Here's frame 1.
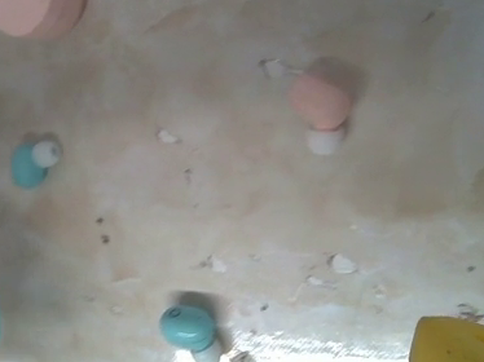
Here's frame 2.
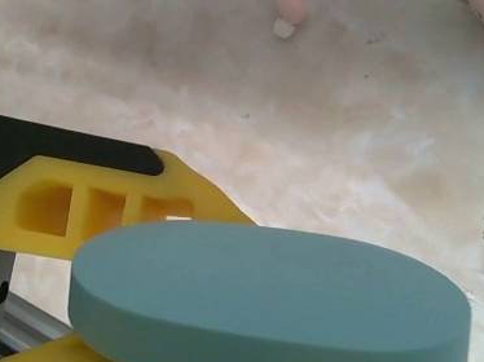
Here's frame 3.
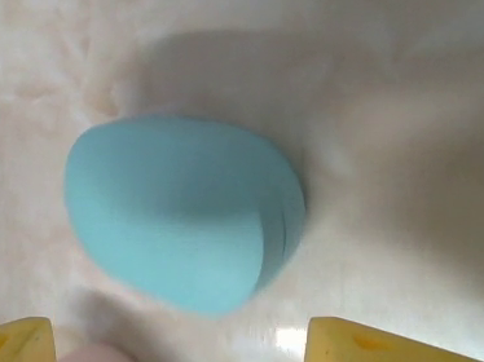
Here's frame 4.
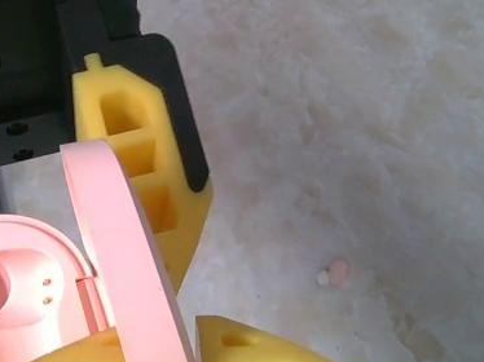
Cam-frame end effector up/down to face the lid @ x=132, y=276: up
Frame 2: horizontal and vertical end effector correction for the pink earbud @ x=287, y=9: right 0.064 m and up 0.018 m
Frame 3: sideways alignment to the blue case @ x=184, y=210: right 0.001 m
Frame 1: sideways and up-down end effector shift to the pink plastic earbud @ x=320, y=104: right 0.046 m and up 0.014 m
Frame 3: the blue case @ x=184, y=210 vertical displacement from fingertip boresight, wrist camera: up 0.014 m
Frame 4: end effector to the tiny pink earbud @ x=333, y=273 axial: 0.268 m
